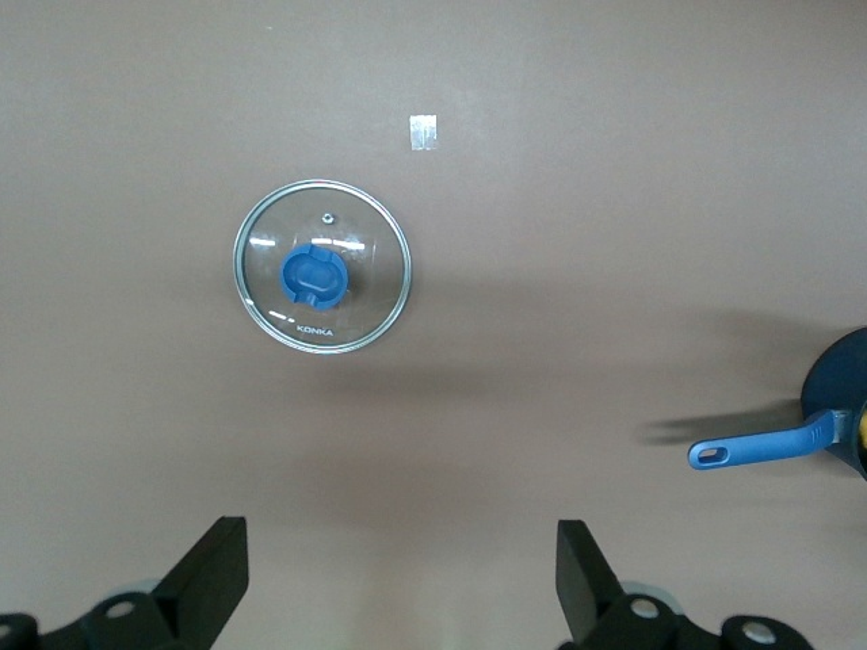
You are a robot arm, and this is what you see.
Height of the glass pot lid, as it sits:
0.056 m
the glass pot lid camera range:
0.467 m
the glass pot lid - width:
0.171 m
